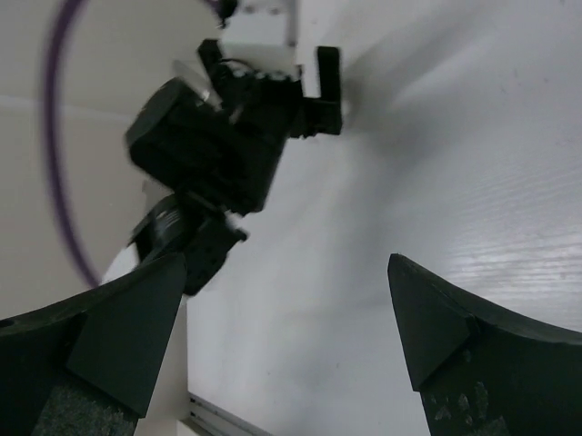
Prompt: Tell me the distance from the viewpoint to point (x=381, y=312).
a: 61 inches b: 7 inches c: 29 inches d: 14 inches
Response: d: 14 inches

Prompt: Tell me the distance from the viewpoint to point (x=446, y=306).
a: 2 inches b: 4 inches
Response: b: 4 inches

Prompt: Tell me the distance from the viewpoint to point (x=425, y=132).
a: 13 inches b: 25 inches
Response: a: 13 inches

Prompt: Tell me the distance from the viewpoint to point (x=454, y=153).
a: 23 inches b: 12 inches c: 45 inches d: 87 inches
Response: b: 12 inches

